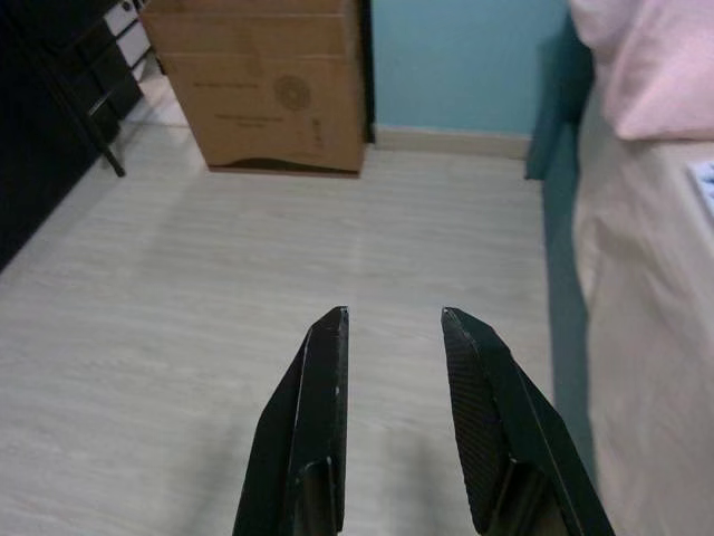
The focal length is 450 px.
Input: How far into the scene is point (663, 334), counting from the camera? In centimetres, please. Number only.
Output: 46.7
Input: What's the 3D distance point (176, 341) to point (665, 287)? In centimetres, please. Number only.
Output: 81.1
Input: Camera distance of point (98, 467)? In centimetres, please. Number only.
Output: 78.1
